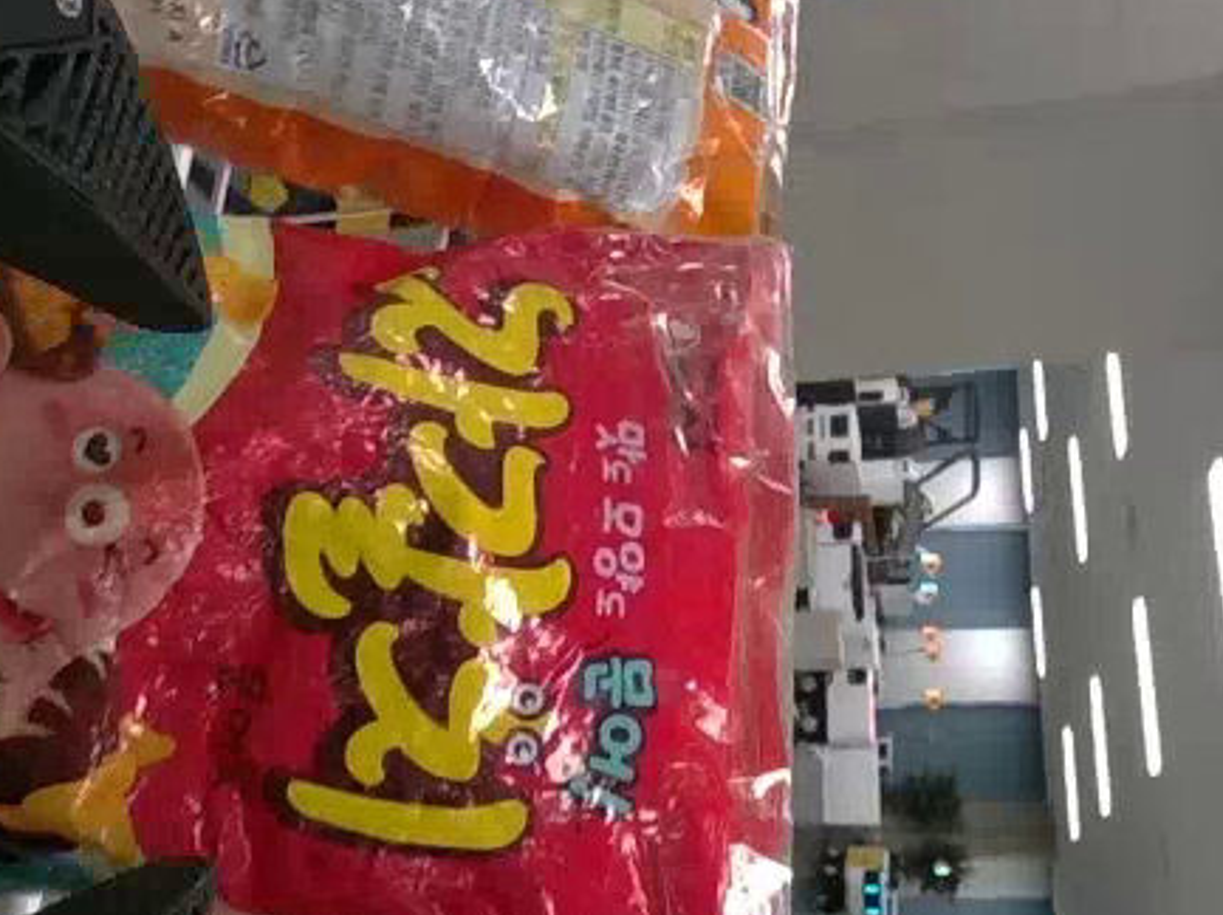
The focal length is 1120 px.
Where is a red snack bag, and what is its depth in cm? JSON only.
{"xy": [368, 594], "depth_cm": 19.9}
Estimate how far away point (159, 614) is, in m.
0.191
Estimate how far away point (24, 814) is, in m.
0.186
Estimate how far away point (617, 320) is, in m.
0.230
